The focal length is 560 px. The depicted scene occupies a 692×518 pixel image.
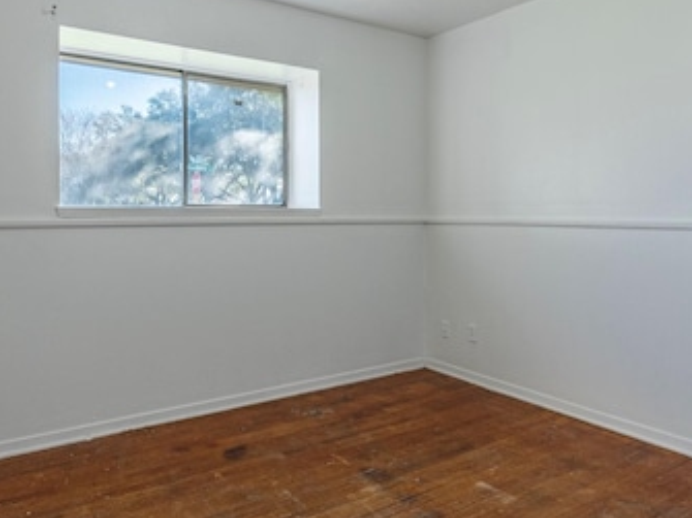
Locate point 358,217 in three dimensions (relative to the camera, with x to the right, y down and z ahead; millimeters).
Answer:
(77, -303, 3915)

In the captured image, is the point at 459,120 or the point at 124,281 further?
the point at 459,120

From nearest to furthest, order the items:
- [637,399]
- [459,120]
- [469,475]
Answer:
1. [469,475]
2. [637,399]
3. [459,120]

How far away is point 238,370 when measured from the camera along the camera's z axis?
343 cm

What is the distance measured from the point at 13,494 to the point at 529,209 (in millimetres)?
3093

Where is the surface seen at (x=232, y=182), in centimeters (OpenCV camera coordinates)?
(-76, -52, 366)

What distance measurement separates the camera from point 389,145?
13.3ft

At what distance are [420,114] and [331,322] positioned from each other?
5.61 feet

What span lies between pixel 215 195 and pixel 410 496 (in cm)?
213

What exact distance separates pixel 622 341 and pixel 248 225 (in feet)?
7.25

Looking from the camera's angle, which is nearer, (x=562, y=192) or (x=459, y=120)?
(x=562, y=192)

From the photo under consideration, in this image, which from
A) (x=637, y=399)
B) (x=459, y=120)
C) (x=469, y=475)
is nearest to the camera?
(x=469, y=475)

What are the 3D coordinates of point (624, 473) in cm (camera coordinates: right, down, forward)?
(124, 95, 266)

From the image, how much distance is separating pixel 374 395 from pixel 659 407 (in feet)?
5.17

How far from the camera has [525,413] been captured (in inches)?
134

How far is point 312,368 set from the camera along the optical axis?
148 inches

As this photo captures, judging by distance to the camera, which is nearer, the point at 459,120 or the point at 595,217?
the point at 595,217

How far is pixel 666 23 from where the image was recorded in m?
2.85

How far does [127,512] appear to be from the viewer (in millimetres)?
2237

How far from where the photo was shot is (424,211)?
4292 millimetres

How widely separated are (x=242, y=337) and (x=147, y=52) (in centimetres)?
178

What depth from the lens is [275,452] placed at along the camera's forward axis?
110 inches

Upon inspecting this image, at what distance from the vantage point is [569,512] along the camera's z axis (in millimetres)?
2299
